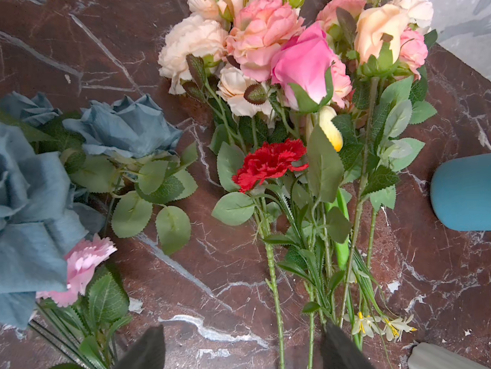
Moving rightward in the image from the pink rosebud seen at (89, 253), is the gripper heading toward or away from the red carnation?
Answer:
toward
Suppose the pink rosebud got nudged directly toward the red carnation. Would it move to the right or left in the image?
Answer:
right
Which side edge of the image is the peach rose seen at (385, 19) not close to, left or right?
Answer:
left
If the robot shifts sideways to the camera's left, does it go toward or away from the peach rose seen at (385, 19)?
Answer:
away from
